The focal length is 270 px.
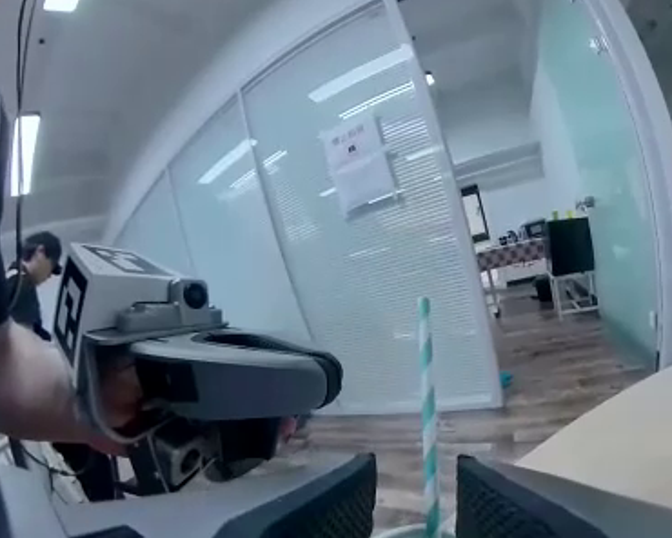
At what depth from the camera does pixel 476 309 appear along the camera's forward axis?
1227 mm

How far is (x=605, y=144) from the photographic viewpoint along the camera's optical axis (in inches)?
39.93

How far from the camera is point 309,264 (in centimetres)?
171.9

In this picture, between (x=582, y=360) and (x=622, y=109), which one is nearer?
(x=622, y=109)

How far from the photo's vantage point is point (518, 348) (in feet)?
5.809

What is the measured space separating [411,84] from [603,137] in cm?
108.5

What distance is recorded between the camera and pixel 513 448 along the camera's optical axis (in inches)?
34.92

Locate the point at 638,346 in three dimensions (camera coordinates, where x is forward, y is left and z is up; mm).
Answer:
(924, -1712, -378)

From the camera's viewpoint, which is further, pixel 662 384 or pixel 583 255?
pixel 583 255

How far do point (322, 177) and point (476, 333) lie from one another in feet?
3.944

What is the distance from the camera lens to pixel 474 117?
10.501 ft

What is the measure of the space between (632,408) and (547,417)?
4.129 ft

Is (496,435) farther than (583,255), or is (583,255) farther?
(583,255)

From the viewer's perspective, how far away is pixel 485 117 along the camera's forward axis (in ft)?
10.300

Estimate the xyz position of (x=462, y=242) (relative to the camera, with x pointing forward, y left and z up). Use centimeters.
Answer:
(122.8, -59.3, 14.2)

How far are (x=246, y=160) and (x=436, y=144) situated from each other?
4.097ft

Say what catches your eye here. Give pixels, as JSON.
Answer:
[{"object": "teal-and-white striped straw", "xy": [427, 429]}]

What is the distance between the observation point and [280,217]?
5.846ft
